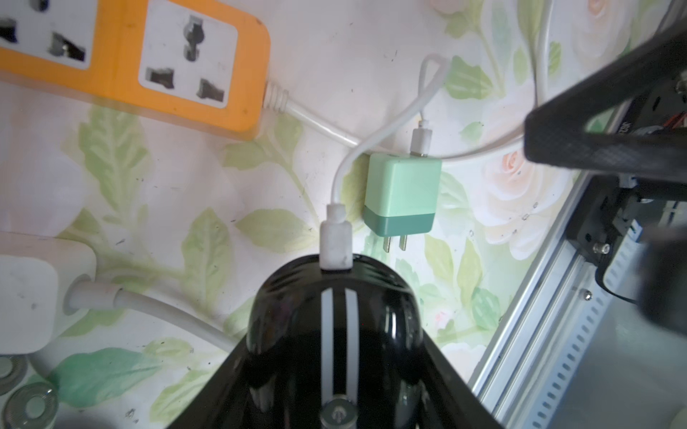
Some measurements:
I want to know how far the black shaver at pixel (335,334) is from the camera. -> 7.2 cm
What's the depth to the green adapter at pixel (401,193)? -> 14.2 cm
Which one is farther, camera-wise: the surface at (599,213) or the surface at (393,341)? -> The surface at (599,213)
